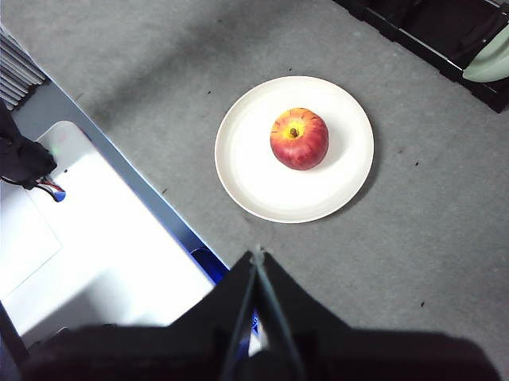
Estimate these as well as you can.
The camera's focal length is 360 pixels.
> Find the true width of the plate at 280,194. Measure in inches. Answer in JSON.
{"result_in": 7.9}
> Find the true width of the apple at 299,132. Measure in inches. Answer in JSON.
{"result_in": 2.6}
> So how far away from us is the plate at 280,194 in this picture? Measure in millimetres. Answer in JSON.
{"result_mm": 456}
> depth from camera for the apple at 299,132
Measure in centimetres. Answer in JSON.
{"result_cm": 41.3}
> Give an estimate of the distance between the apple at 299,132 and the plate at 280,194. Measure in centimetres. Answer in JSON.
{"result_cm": 8.5}
